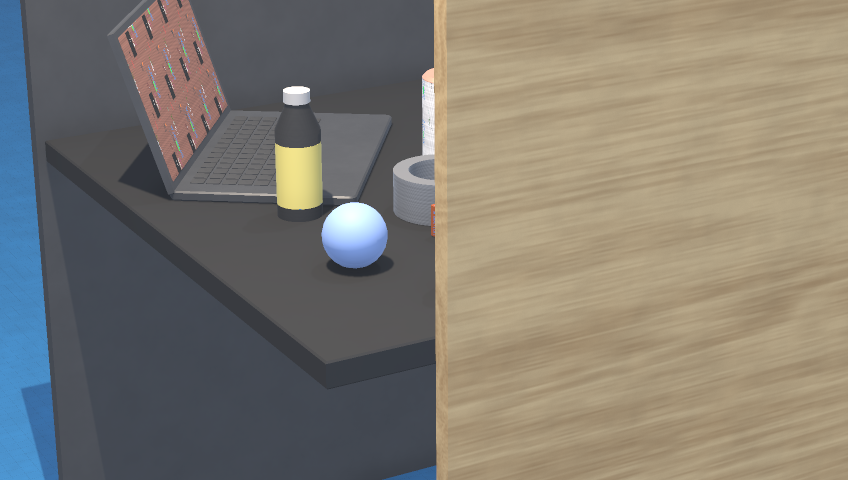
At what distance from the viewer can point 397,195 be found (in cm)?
224.3

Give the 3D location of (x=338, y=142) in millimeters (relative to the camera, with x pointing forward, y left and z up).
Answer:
(2470, 106, 120)

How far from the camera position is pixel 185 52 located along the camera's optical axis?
2478mm

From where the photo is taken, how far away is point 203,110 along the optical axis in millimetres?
2487

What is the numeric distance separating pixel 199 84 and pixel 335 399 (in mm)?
587

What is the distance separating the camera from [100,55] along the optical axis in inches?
99.68

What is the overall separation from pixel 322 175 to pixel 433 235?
219 mm

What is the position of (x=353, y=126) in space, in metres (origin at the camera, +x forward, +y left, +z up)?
(2.531, 0.089, 0.144)

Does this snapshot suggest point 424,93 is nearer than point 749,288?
No

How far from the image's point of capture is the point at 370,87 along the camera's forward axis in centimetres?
274.3

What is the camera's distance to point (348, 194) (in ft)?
7.512

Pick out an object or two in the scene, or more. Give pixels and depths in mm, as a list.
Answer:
- ball [354, 235]: 2066 mm
- bottle [298, 159]: 2214 mm

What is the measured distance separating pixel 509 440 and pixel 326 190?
0.672 metres

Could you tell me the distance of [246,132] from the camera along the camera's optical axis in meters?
2.508

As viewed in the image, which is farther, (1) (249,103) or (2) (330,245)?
(1) (249,103)

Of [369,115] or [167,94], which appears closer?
[167,94]

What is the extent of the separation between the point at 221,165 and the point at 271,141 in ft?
0.348

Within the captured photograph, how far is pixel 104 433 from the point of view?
270.4 centimetres
